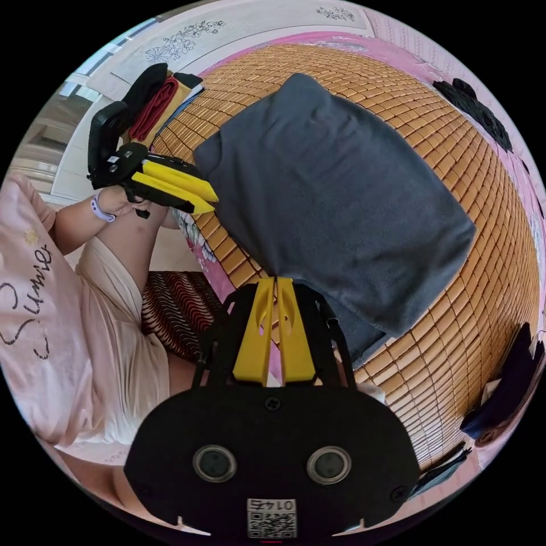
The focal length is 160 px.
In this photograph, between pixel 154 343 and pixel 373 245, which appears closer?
pixel 373 245

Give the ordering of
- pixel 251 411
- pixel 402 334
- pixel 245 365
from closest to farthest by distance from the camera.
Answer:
pixel 251 411 < pixel 245 365 < pixel 402 334

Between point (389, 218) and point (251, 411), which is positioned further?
point (389, 218)

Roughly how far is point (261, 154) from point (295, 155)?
0.157 feet

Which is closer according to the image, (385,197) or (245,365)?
(245,365)

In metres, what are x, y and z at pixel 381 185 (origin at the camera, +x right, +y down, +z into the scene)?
(0.141, -0.122, 0.161)

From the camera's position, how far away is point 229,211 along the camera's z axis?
205mm

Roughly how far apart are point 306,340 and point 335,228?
14.7cm

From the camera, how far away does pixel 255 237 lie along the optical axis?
0.19 meters

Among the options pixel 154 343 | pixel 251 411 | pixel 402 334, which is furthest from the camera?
pixel 154 343

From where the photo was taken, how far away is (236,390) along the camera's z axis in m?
0.05

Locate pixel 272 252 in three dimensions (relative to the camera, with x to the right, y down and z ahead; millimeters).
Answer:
(-2, -31, 188)

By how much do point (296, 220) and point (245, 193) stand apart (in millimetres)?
79

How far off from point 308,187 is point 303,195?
13 millimetres

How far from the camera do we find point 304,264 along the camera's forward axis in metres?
0.18

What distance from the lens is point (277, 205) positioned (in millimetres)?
188

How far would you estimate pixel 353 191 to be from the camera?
16.9 cm

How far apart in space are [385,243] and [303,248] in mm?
101

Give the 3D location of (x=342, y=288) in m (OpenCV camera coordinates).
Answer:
(0.078, 0.011, 0.173)

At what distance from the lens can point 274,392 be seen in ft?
0.15

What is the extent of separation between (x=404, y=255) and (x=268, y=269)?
6.66 inches

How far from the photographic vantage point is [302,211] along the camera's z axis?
0.18 m

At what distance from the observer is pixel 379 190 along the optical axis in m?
0.16
